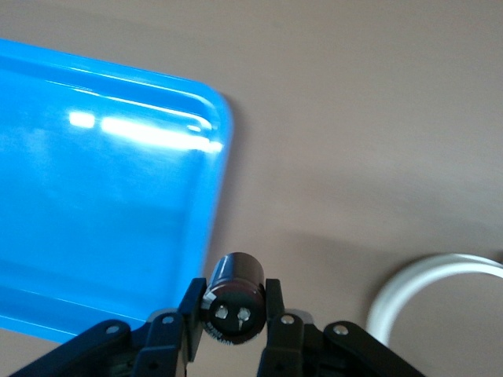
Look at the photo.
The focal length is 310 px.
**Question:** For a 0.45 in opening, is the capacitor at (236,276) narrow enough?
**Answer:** no

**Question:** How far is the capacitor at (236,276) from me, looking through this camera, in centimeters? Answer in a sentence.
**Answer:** The range from the camera to the capacitor at (236,276) is 14.2 cm.

